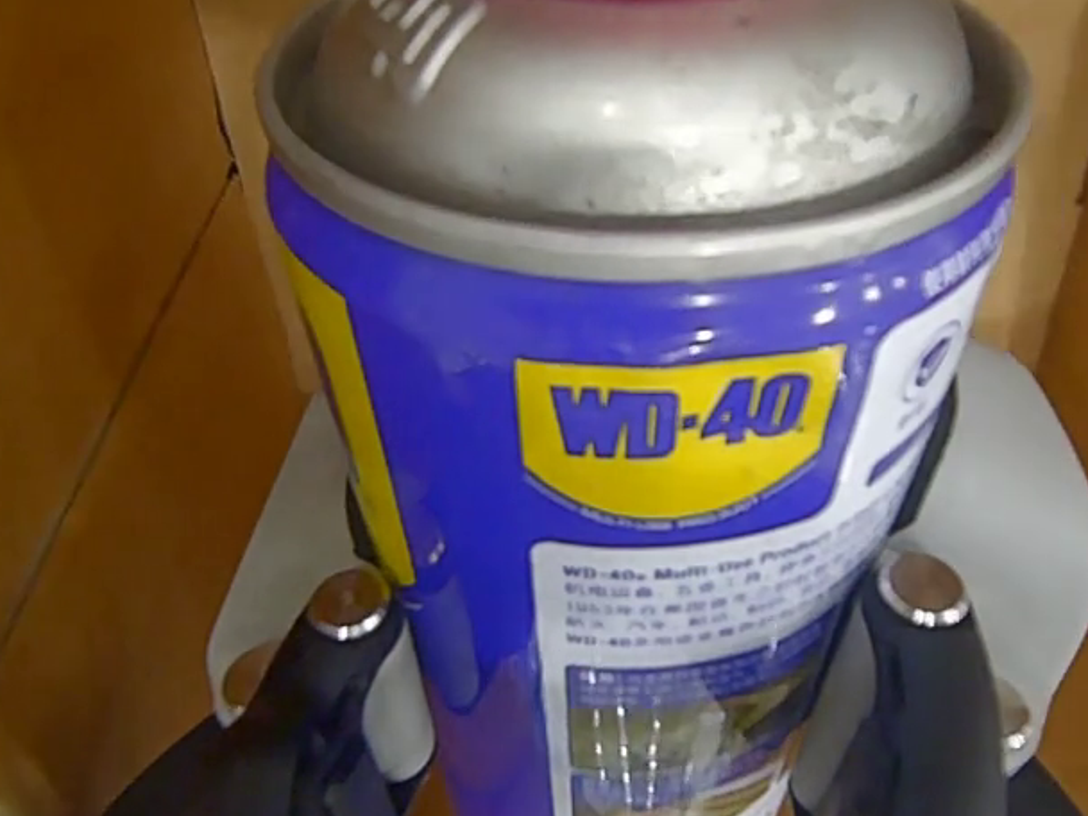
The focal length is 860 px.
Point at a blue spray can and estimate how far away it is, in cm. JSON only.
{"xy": [632, 339], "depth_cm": 5.8}
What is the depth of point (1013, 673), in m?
0.084
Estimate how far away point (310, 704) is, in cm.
8.1
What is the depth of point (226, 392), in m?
0.161
